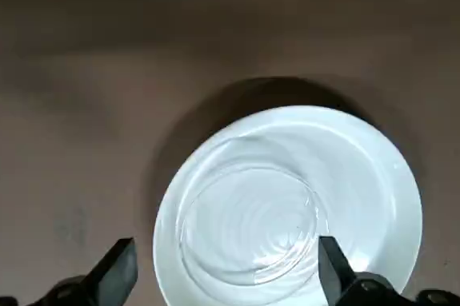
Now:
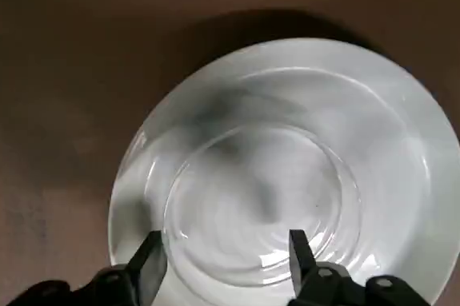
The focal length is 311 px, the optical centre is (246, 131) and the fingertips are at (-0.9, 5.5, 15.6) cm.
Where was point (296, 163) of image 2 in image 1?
[284, 195]
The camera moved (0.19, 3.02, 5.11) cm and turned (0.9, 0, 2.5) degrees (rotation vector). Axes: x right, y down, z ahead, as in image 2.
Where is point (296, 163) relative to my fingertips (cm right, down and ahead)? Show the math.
Same point in image 1: (284, 195)
Lens distortion: small
Without the rotation = (284, 195) rotated by (-0.9, 0, -2.5) degrees = (287, 198)
Disparity in y = 198 - 163 = 35 px
Pixels from centre = 198 - 131 = 67 px
Depth = (focal length * move down - pixels from centre * move ahead) / disparity = (311 * 3.02 - 67 * 5.11) / 35 = (939.22 - 342.37) / 35 = 596.85 / 35 = 17.1 cm
Right of the camera = (x - centre x) * depth / focal length = (296 - 246) * 17.1 / 311 = 2.7 cm
Down from the camera = (y - centre y) * depth / focal length = (163 - 131) * 17.1 / 311 = 1.8 cm
From the fingertips = (right, down, depth) - fingertips = (2.7, 1.8, 17.1) - (-0.9, 5.5, 15.6) = (3.6, -3.7, 1.5) cm
Between the fingers? no
